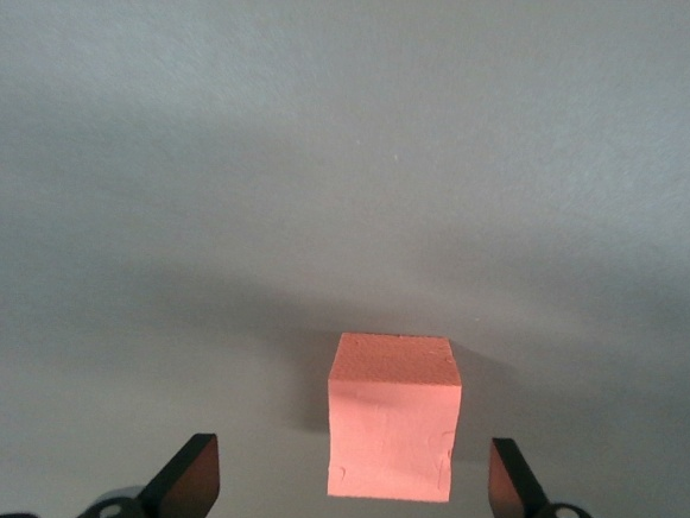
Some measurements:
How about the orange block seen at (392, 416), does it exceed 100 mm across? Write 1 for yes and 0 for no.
0
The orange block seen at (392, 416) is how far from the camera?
about 20.9 cm
